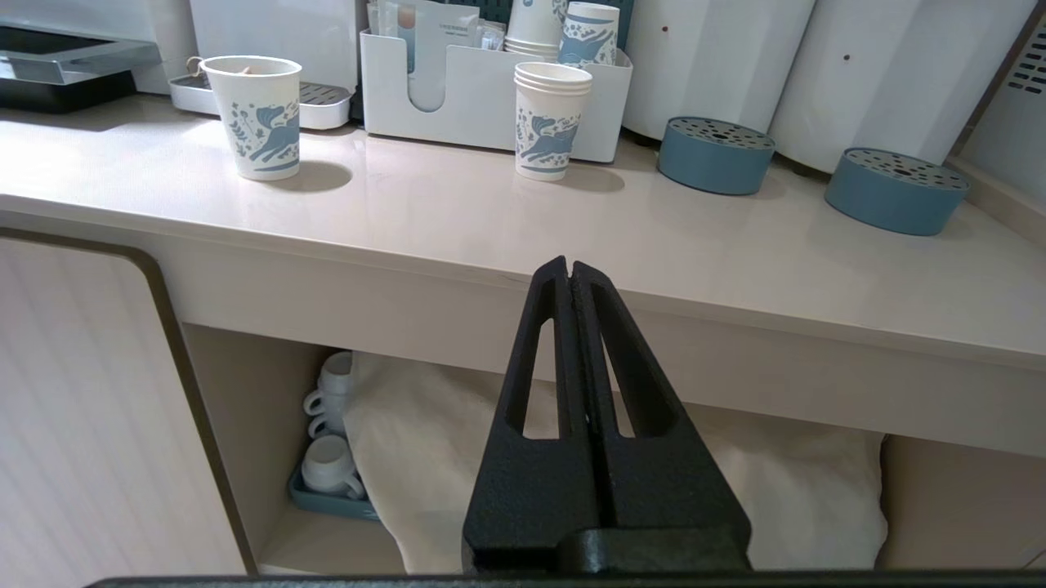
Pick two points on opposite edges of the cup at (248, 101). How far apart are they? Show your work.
Real size ≈ 10.7 cm
Opposite edges: (247, 178), (250, 55)
Size in pixels = √((250 - 247)² + (178 - 55)²) = 123 px
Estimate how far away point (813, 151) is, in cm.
62.7
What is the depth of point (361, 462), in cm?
67.0
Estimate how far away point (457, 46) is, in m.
0.529
